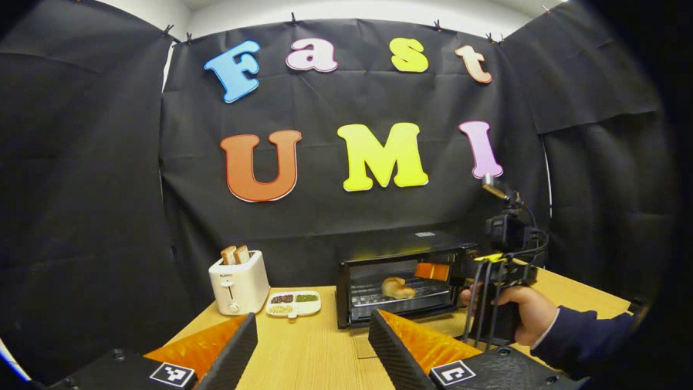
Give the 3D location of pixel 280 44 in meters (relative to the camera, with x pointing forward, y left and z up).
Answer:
(0.893, 0.268, 0.782)

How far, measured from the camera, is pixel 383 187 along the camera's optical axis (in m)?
0.923

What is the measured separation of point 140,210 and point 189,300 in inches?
17.28

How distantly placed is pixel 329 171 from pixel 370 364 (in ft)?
2.335

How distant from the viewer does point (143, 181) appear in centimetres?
62.7

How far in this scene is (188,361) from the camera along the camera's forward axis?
6.5 centimetres

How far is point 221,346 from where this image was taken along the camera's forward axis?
0.086 metres

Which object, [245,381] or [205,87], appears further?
[205,87]

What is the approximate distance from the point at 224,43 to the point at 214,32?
182 millimetres

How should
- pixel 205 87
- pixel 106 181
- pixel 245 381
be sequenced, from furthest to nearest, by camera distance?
pixel 205 87
pixel 106 181
pixel 245 381

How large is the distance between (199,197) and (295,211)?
14.42 inches

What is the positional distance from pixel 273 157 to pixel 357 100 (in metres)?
0.423

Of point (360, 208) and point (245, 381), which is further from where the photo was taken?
point (360, 208)

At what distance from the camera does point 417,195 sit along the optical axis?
93.4 centimetres

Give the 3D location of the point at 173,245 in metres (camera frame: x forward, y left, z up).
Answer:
(0.722, 0.630, -0.204)

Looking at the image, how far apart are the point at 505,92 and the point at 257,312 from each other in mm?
1470

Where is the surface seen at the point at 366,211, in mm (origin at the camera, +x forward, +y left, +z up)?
(909, -74, -67)

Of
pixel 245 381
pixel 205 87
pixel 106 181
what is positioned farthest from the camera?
pixel 205 87

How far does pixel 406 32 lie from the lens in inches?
38.63

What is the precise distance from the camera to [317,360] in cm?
36.4

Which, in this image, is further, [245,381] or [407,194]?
[407,194]

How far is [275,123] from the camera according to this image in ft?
2.884

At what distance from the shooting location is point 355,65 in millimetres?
934
